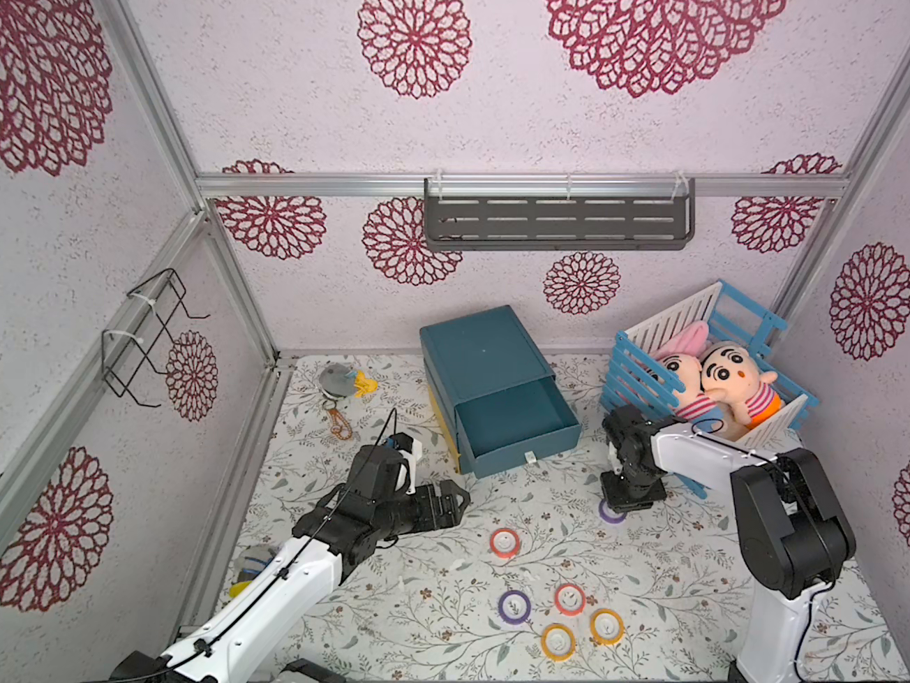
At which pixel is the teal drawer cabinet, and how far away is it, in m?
(497, 398), 0.864 m
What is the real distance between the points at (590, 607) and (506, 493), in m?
0.26
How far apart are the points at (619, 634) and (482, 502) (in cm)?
32.8
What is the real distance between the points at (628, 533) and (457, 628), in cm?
34.8
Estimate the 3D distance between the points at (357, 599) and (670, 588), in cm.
53.2
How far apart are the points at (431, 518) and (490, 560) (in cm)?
23.4
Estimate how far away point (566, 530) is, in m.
0.95
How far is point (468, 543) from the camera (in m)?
0.94
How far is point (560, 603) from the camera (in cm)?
86.6
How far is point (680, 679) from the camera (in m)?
0.79
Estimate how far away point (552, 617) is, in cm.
85.5
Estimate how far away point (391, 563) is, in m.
0.91
